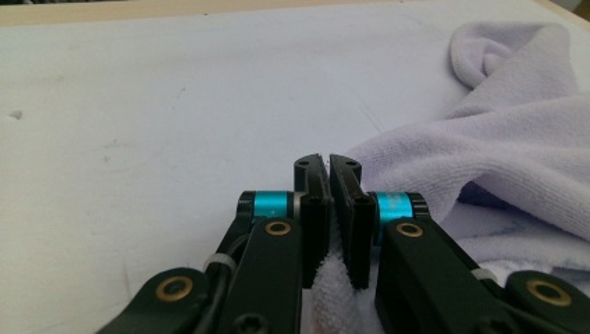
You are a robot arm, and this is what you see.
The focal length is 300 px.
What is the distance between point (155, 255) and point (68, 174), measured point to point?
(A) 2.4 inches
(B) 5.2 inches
(A)
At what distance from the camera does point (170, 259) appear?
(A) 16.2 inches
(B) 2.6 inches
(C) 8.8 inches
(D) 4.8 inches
(D)
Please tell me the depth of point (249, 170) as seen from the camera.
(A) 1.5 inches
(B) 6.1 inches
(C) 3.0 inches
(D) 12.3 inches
(B)
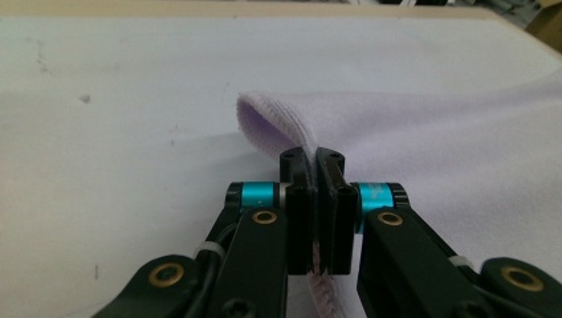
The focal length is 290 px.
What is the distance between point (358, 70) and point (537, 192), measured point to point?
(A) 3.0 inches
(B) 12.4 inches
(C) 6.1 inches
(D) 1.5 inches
(C)
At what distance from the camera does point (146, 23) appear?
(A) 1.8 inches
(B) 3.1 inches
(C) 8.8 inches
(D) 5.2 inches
(C)
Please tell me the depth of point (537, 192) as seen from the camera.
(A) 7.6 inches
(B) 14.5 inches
(A)
